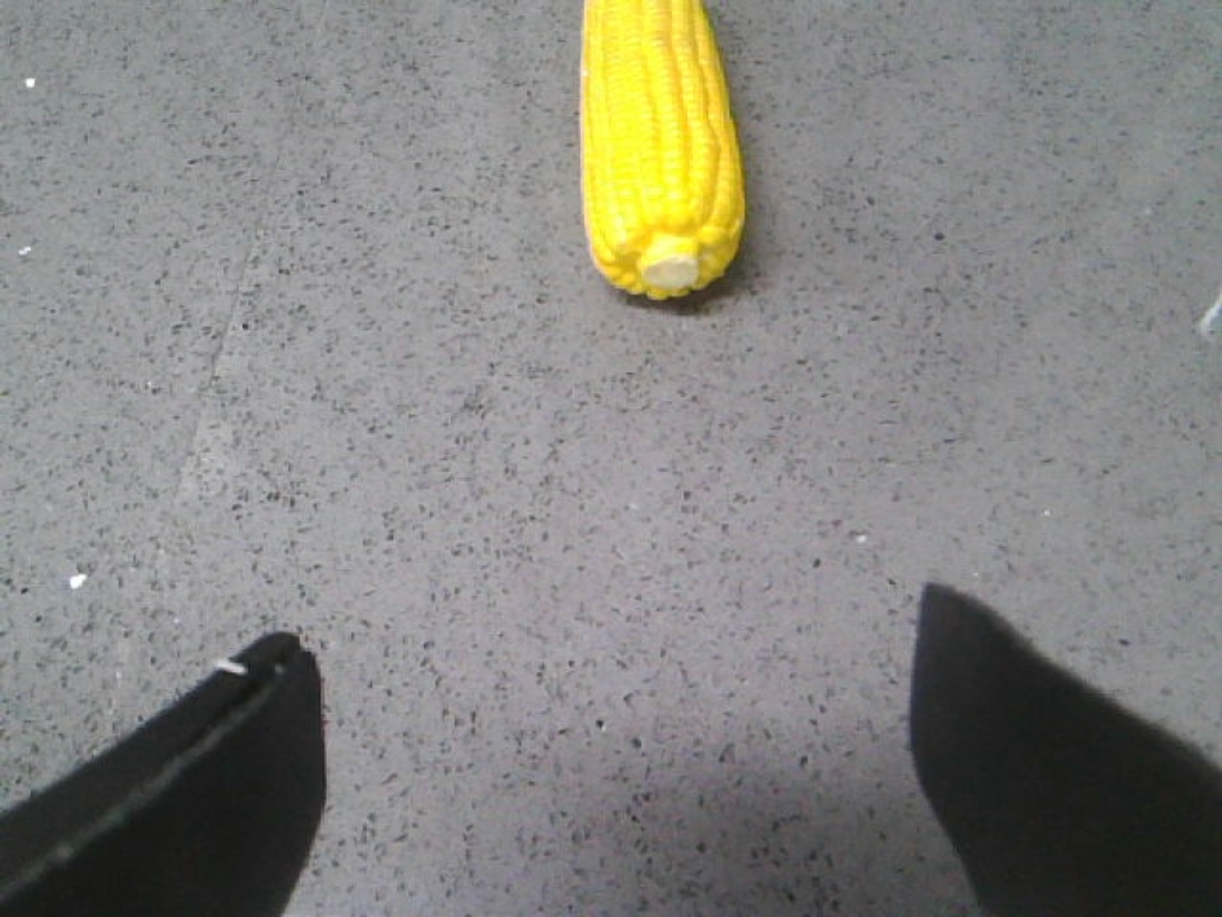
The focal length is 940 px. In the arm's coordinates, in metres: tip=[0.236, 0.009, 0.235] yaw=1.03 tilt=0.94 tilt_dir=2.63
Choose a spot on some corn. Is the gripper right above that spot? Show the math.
Corn: at (659, 144)
Where the gripper would land: (656, 869)
Error right in the picture ≈ 0.011 m
Error up in the picture ≈ 0.194 m
Picture right, in the arm's axes = (cos(yaw), sin(yaw)) = (cos(1.03), sin(1.03)) = (0.515, 0.857)
Picture up, in the arm's axes = (-sin(yaw), cos(yaw)) = (-0.857, 0.515)
Move = error right × picture right + error up × picture up = 0.011 × (0.515, 0.857) + 0.194 × (-0.857, 0.515) = (-0.161, 0.109) m
New position = tip + move = (0.236, 0.009) + (-0.161, 0.109) = (0.075, 0.118) m
Distance to move = √((-0.161)² + 0.109²) = 0.194 m
Lined up (within 0.02 m)? 0.194 ≥ 0.02, so no
